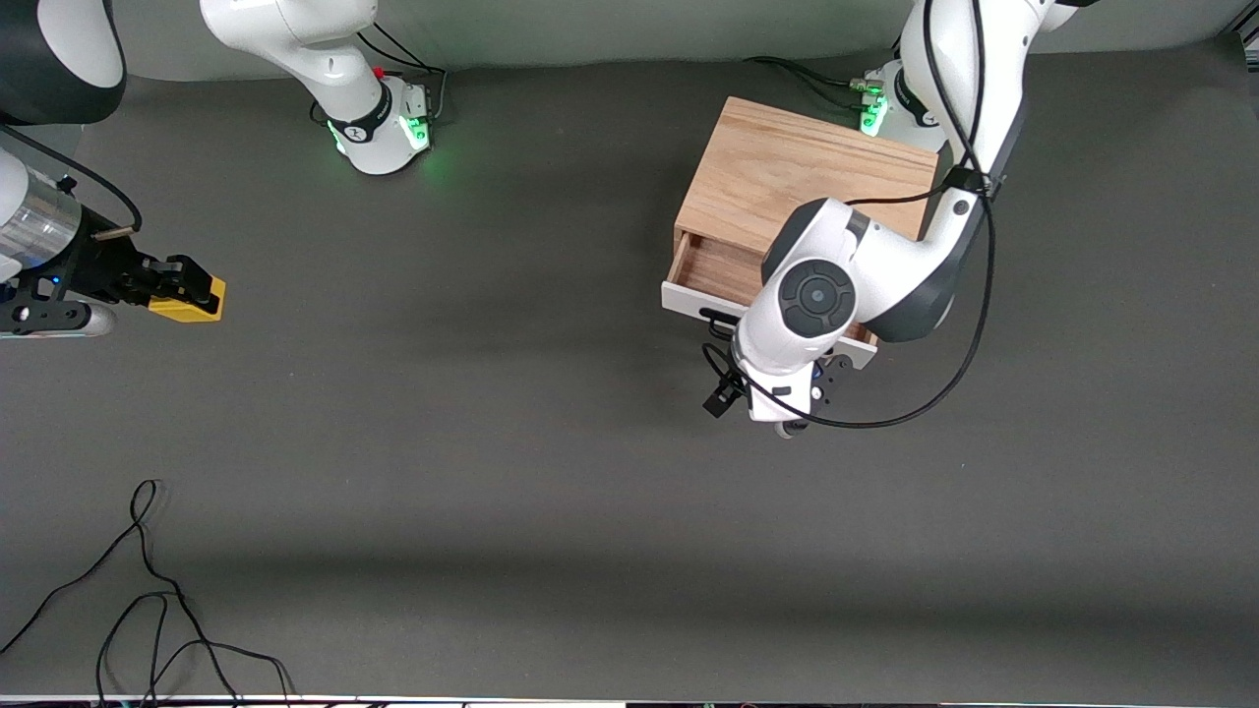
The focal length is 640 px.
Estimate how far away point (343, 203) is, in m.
1.246
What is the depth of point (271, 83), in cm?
136.4
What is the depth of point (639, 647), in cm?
95.3
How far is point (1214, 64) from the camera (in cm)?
127.5
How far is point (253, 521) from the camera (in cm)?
103.4
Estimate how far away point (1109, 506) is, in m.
0.988
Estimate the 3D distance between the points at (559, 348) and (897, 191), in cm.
59.7
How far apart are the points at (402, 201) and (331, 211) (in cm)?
14.0
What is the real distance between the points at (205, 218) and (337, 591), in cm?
78.0
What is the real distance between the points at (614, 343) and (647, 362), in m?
0.068
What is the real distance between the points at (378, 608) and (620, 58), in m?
1.121
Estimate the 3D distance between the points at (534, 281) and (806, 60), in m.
0.728
